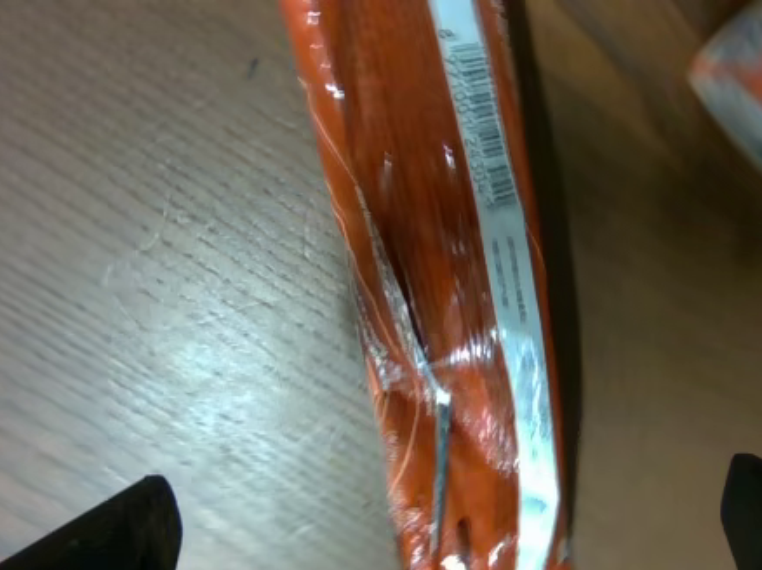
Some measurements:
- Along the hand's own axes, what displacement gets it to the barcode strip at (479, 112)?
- right: 8 millimetres, then up: 60 millimetres, then forward: 50 millimetres
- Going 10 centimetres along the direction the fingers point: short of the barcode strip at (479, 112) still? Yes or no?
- no
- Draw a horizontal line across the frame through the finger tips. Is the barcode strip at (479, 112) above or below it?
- above
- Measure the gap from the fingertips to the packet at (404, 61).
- about 87 millimetres
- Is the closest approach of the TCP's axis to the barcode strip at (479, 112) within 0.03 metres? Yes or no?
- no
